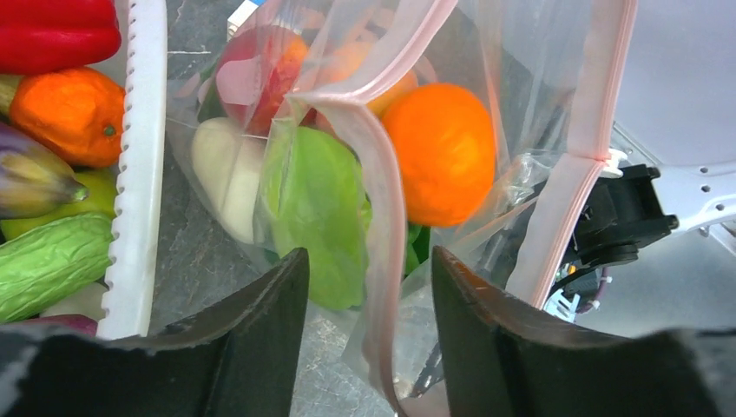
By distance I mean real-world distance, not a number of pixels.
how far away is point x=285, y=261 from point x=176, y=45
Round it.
36 cm

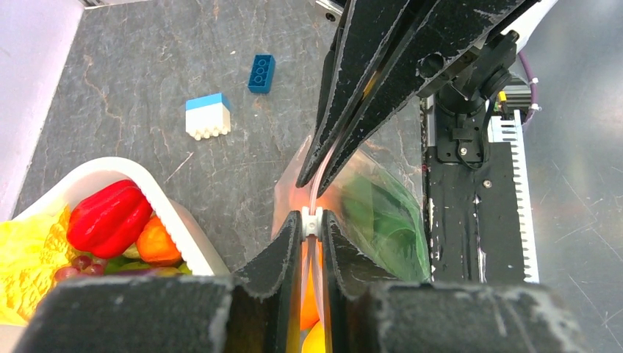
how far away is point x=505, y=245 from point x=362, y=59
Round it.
39 cm

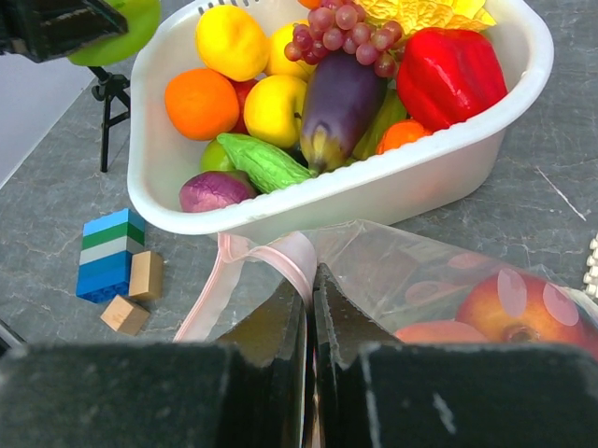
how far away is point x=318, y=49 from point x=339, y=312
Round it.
33 cm

